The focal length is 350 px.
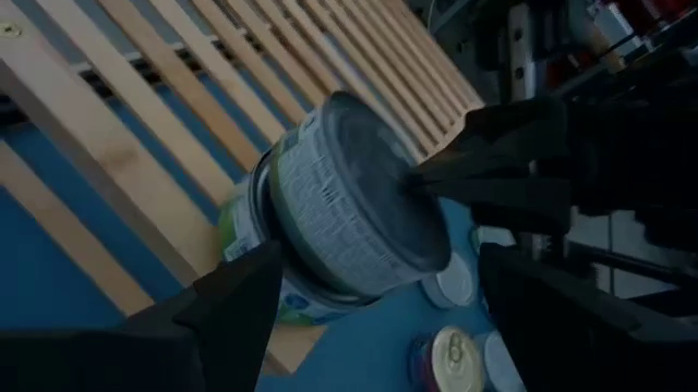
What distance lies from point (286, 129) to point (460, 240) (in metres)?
0.421

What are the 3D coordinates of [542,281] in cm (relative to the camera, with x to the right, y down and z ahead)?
(4.3, 1.8, 7.8)

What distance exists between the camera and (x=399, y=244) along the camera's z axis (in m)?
0.126

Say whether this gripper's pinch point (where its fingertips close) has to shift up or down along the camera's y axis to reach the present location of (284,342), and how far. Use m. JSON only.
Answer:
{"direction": "down", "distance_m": 0.049}

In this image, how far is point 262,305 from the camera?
88 mm

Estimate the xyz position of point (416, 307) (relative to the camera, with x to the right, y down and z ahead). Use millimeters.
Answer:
(85, 142, 461)

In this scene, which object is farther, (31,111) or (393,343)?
(393,343)

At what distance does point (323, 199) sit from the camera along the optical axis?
0.406 ft

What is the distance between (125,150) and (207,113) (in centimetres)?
4.7

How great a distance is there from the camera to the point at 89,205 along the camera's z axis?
0.293 m

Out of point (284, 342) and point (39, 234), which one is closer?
point (284, 342)

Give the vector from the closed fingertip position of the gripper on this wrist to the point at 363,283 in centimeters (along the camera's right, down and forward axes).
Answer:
(-0.5, 1.3, 2.5)

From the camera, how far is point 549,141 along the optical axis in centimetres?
16.9

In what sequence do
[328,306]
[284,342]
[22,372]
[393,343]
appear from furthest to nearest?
[393,343]
[284,342]
[328,306]
[22,372]

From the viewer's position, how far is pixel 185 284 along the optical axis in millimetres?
169

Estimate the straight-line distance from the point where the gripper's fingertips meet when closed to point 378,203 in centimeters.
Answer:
2.6

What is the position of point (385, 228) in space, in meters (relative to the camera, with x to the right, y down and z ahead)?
(0.012, 0.010, 0.124)

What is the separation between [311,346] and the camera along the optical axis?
176mm

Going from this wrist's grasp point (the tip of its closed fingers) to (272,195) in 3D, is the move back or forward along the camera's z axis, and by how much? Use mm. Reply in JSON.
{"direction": "forward", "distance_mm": 28}

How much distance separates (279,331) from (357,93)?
0.642ft

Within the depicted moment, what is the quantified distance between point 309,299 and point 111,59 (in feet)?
0.497

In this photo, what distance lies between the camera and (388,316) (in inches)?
16.87

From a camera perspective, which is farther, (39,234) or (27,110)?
(39,234)

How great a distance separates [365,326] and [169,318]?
0.367 m

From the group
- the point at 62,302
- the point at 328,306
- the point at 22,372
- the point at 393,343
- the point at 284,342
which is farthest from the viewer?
the point at 393,343

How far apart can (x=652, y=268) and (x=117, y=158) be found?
72.6cm

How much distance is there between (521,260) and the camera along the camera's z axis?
0.297 ft
